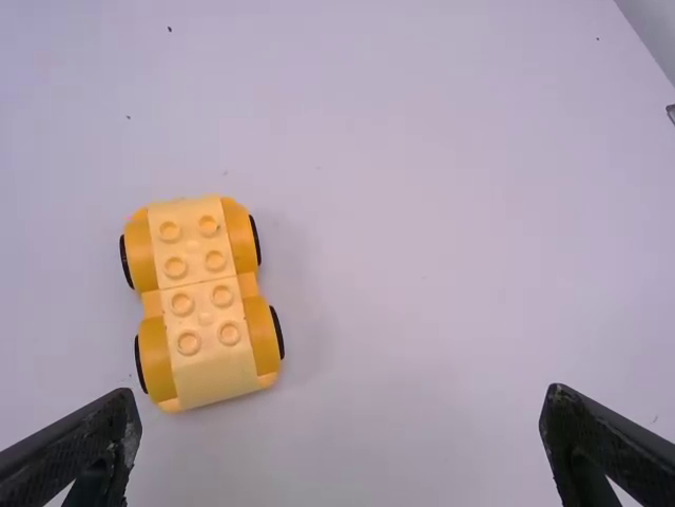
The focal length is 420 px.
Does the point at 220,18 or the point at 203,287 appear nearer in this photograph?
the point at 203,287

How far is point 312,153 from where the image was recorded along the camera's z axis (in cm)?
25.0

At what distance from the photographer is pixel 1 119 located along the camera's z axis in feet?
0.705

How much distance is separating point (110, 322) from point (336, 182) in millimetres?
141

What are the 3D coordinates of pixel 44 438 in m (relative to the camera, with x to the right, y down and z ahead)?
(-0.049, 0.030, 0.069)

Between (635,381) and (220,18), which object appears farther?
(220,18)

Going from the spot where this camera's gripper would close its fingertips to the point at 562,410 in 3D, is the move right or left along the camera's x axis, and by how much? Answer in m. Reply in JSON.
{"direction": "right", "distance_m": 0.046}

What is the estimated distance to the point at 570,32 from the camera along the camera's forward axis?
1.153 feet

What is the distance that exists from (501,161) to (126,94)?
0.787ft

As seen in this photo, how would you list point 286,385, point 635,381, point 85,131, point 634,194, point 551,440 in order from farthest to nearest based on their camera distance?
point 634,194, point 635,381, point 85,131, point 286,385, point 551,440

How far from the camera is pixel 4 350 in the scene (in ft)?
0.594

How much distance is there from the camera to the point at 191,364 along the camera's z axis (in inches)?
6.33

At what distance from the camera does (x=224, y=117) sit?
0.245m

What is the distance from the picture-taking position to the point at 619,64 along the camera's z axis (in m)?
0.352

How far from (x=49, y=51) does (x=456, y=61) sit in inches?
10.39

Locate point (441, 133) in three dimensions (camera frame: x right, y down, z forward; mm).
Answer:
(69, -84, 278)

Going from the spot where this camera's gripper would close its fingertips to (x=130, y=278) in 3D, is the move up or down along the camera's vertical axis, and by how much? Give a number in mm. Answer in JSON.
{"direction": "up", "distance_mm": 26}

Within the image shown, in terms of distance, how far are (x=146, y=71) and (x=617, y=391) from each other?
13.30 inches

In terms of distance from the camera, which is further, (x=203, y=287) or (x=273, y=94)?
(x=273, y=94)

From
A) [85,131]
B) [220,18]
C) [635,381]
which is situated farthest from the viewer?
[220,18]

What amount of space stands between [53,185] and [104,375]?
0.102m

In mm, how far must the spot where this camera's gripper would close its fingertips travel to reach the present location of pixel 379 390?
122

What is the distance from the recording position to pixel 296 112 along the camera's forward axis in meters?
0.258

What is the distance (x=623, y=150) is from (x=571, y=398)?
12.23 inches

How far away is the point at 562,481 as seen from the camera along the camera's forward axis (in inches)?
3.38

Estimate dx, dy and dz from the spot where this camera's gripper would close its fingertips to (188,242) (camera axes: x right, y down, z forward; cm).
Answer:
(-6.4, -4.2, 7.9)

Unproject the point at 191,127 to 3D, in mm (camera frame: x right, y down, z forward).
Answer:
(-85, -76, 238)
